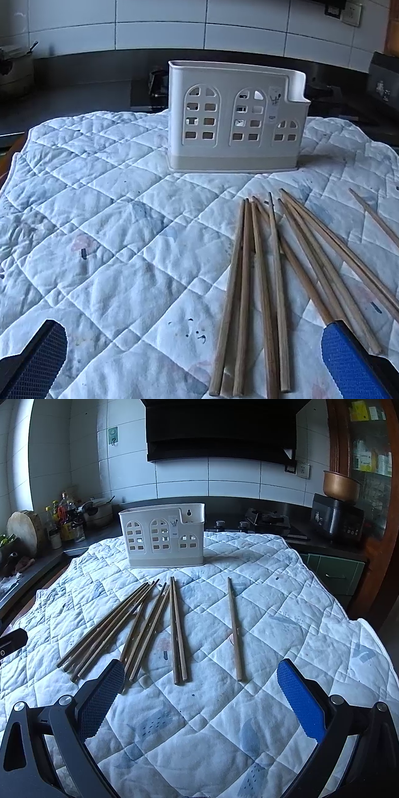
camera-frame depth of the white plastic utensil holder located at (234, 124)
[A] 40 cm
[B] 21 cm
[A] 40 cm
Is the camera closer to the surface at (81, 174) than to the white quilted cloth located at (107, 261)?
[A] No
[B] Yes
[A] No
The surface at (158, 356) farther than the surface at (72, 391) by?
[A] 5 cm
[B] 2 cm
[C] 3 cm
[C] 3 cm
